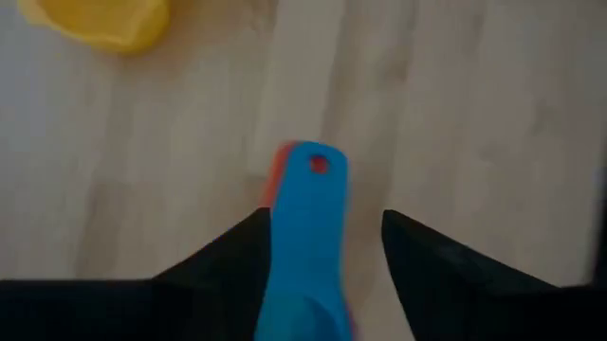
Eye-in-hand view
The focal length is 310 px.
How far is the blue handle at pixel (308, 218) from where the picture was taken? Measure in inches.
5.2

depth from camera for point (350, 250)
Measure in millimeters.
191

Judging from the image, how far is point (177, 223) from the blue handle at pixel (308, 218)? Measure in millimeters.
94

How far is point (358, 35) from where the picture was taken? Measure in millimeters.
195

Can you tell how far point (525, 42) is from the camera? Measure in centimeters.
20.4

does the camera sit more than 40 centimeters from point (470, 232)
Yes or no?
no

